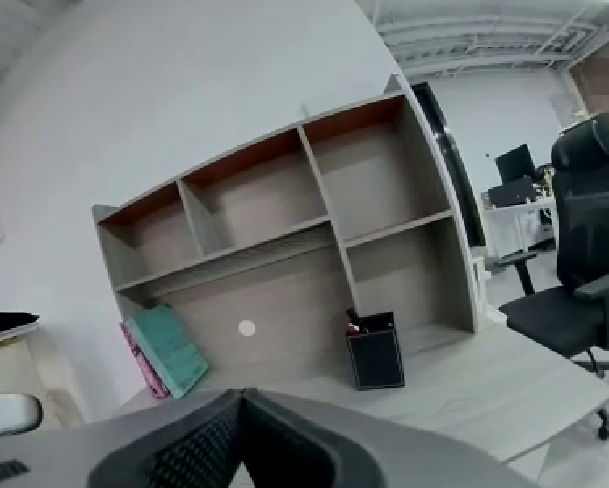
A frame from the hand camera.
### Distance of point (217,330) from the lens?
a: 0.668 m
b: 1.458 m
a: 0.668 m

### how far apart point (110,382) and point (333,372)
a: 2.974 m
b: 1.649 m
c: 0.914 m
c: 0.914 m

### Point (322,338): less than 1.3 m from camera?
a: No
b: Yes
b: Yes

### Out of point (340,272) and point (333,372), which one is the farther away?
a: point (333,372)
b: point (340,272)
b: point (340,272)

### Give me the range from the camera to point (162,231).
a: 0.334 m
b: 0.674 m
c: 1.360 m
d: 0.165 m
b: 0.674 m

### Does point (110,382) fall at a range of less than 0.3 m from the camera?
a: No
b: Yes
a: No

